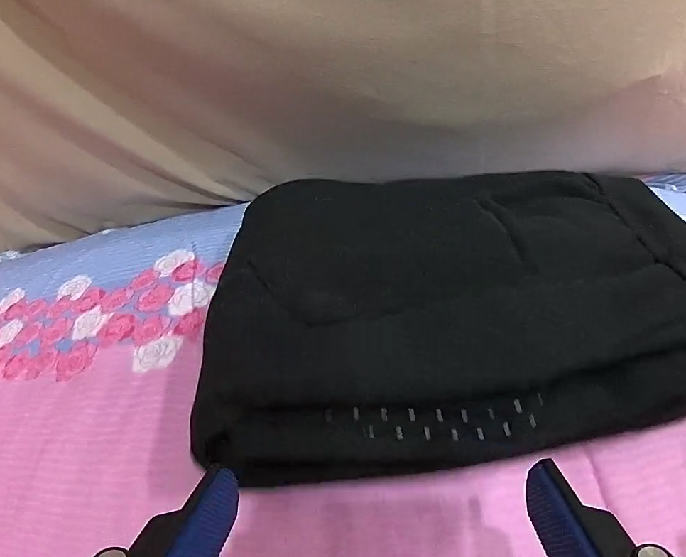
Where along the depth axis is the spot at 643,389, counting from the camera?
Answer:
172 millimetres.
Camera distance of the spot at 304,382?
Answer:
169 millimetres.
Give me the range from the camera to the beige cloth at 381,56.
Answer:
290 millimetres.
